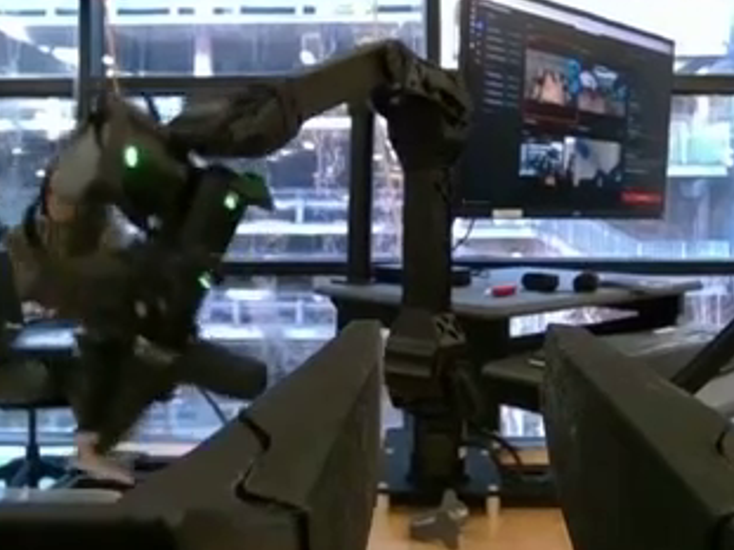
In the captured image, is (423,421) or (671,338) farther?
(671,338)

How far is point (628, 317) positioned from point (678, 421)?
1.377 m

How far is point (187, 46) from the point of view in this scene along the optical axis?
3.210 meters

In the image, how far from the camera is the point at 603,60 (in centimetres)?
137.3

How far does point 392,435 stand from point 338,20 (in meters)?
2.587

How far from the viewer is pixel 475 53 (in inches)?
46.21

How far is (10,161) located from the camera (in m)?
3.372

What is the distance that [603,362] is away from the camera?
91 millimetres

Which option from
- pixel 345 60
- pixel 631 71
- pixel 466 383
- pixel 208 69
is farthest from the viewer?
pixel 208 69

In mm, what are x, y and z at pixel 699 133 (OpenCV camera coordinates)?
(1482, -632, 3320)

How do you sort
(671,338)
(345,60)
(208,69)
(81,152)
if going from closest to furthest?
(81,152) → (345,60) → (671,338) → (208,69)

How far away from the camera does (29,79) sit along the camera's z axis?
333.1 centimetres

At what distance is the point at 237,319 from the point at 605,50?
228.4 cm

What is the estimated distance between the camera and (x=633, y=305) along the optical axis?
1.375m

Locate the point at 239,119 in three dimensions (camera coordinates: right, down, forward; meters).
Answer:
(-0.090, -0.111, 0.537)

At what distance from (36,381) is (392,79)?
2.198 m

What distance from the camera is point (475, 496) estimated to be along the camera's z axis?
76.4cm

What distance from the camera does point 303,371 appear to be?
8.9 centimetres

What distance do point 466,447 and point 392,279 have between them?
692 millimetres

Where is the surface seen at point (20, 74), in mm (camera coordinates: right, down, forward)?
(-1525, -885, 3333)

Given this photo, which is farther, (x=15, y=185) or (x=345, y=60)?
(x=15, y=185)

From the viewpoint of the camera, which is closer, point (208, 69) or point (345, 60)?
point (345, 60)

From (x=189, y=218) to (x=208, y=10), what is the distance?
291.4 centimetres
